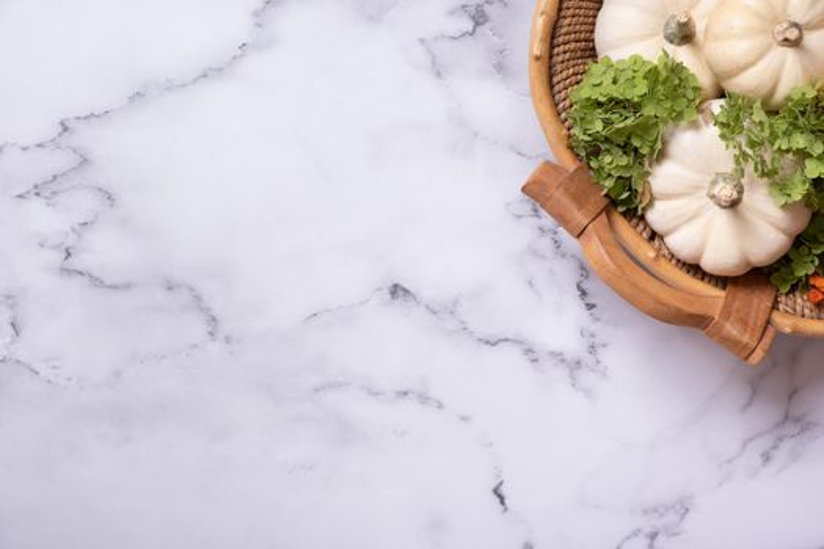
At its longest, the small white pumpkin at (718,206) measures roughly 79mm.
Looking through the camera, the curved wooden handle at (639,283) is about 873mm away.
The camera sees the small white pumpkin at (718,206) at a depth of 892mm.
